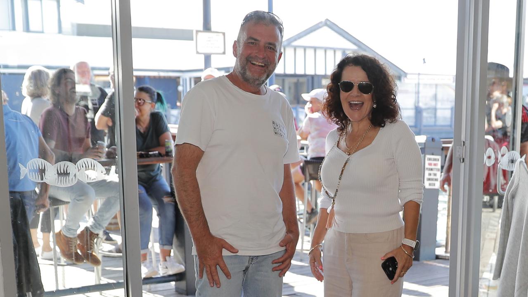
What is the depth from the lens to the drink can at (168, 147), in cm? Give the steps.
Opposite edges: (168, 139), (168, 156)
Physical size parallel to the image plane ≈ 13.3 cm
Size in pixels = 156 - 139 = 17 px
Focal length ≈ 460 px
Distance from the camera = focal length * physical size / size in pixels = 460 * 13.3 / 17 = 359.9 cm
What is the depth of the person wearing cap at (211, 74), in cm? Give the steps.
Opposite edges: (200, 78), (221, 72)
Physical size parallel to the image plane ≈ 21.0 cm
Size in pixels = sqrt((221 - 200)^2 + (78 - 72)^2) = 22 px
Distance from the camera = focal length * physical size / size in pixels = 460 * 21.0 / 22 = 439.1 cm
